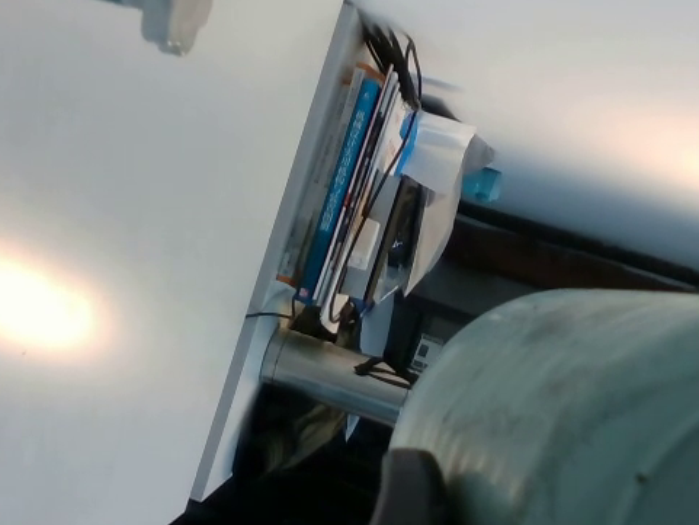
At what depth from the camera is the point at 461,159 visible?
91.5 centimetres

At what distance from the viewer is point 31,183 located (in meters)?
0.38

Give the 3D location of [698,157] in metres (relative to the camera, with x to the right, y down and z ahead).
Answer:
(0.325, -0.097, 0.820)

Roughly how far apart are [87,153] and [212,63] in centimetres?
13.6

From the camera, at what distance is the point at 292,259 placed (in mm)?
733

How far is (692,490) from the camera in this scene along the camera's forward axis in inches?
3.62

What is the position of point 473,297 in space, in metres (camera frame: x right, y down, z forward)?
(0.200, 0.057, 1.405)

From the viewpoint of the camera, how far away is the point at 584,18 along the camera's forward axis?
2.013ft

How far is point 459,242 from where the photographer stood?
1.43 m

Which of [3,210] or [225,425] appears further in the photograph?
[225,425]

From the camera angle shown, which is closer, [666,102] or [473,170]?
[666,102]

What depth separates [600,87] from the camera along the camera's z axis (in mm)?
732

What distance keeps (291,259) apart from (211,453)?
0.17 meters

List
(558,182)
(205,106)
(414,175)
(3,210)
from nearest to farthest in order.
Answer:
(3,210) < (205,106) < (414,175) < (558,182)

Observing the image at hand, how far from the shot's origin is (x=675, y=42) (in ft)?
1.98

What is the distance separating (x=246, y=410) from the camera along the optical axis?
77.0cm

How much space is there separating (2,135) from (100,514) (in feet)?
0.92

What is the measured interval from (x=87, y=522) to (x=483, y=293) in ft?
3.17

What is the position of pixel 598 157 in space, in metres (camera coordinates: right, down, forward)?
(0.264, -0.111, 0.934)

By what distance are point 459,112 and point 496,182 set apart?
0.23 meters

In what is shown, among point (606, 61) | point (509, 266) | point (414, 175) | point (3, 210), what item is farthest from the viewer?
point (509, 266)

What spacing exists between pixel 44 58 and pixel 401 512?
310 millimetres

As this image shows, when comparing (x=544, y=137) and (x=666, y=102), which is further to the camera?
(x=544, y=137)
